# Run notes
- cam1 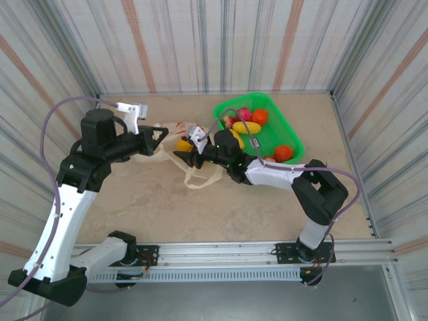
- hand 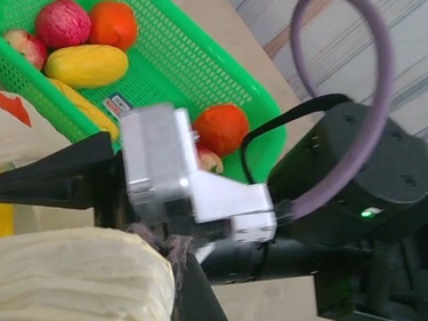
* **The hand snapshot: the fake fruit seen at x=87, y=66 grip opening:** 2.1 in
